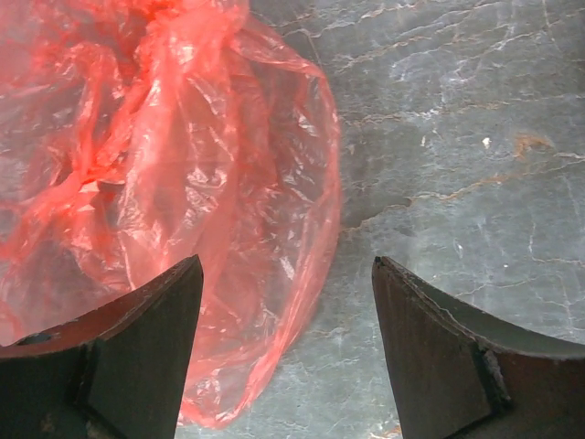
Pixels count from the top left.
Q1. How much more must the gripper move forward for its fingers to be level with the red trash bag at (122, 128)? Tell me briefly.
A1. It's 3.9 inches.

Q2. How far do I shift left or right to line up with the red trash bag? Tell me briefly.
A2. That's 3.7 inches to the left.

